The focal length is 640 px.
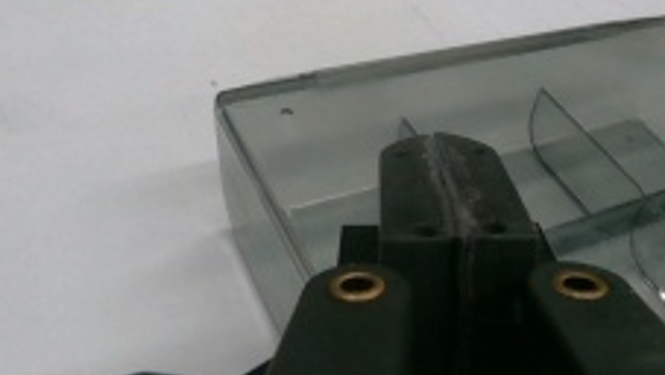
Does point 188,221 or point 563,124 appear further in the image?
point 563,124

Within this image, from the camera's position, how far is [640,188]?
235 millimetres

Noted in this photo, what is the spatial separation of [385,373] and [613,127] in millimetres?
232

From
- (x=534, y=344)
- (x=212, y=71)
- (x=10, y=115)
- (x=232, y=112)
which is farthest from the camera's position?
(x=212, y=71)

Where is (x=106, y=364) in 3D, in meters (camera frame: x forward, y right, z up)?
(0.170, -0.059, -0.047)

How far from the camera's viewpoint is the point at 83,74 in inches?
10.11

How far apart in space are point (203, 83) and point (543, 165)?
13.7cm

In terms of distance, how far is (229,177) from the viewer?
18.3 cm

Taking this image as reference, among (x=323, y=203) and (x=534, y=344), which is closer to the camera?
(x=534, y=344)

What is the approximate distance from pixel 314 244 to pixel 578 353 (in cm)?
14.3

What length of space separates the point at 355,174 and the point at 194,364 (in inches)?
3.24

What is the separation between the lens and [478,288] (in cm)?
8.4

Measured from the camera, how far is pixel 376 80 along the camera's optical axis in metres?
0.194

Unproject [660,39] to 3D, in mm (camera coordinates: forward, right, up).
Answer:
(234, 125, 56)

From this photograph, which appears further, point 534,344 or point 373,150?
point 373,150

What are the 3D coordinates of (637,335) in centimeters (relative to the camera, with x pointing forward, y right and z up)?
(6.6, 3.3, -1.6)

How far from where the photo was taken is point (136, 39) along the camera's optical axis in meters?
0.276

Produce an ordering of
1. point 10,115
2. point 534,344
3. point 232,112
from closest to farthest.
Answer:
point 534,344 < point 232,112 < point 10,115

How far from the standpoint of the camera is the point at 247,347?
0.177 metres

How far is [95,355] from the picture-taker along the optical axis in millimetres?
172

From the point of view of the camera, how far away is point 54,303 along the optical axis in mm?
183

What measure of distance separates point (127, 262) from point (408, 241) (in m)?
0.131

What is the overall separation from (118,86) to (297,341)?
0.207 m
